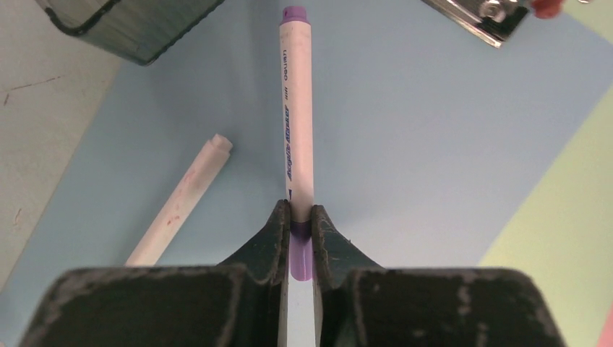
- Camera-to-spot at x=29, y=144 range in m?
- 0.16 m.
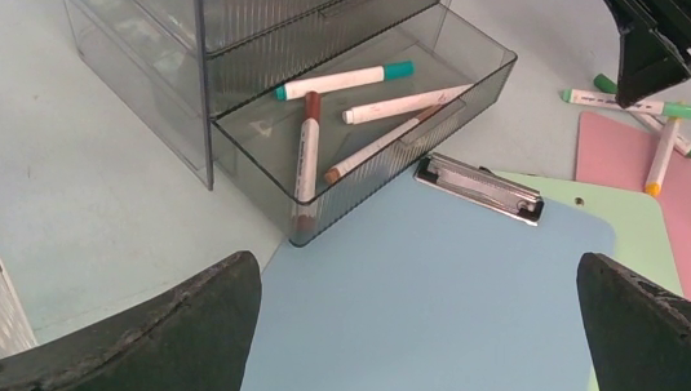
- Camera-to-spot at x=85, y=115 range in m?
- 0.42 m.
